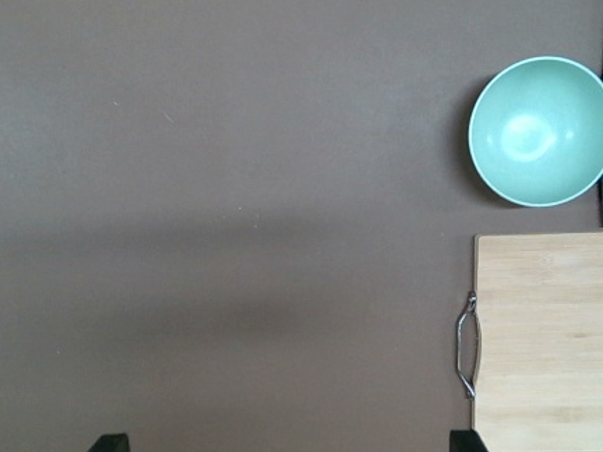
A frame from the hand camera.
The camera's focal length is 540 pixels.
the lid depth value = lid not visible
